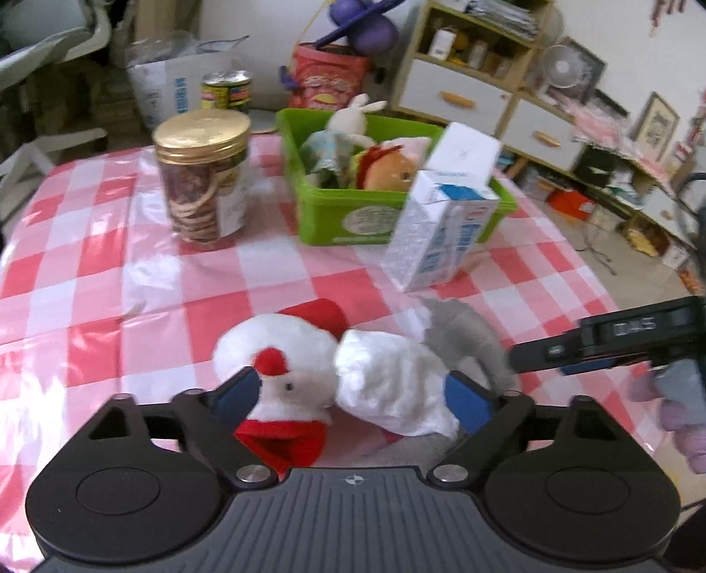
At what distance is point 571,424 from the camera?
6.9 centimetres

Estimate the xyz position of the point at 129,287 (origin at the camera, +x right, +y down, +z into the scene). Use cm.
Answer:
(-19.1, -0.1, 24.1)

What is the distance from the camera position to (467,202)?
23.6cm

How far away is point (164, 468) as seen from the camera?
54mm

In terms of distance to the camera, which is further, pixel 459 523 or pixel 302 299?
pixel 302 299

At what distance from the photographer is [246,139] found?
0.791 ft

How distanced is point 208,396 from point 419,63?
1092 mm

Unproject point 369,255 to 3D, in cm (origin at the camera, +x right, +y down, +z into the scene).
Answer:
(1.6, -3.1, 32.3)

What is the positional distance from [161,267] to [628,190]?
1.75m

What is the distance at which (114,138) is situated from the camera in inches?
37.10

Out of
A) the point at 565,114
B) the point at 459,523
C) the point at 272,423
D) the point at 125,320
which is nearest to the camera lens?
the point at 459,523

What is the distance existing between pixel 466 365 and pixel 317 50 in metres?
1.08

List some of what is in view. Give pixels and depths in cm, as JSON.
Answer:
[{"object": "white plush", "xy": [310, 354], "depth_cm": 17.7}]

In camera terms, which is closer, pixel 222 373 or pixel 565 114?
pixel 222 373

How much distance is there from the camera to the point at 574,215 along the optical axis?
1267 millimetres

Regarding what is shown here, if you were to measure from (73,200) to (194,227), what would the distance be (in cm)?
21.0

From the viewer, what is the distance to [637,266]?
4.055ft

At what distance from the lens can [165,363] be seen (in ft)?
0.69
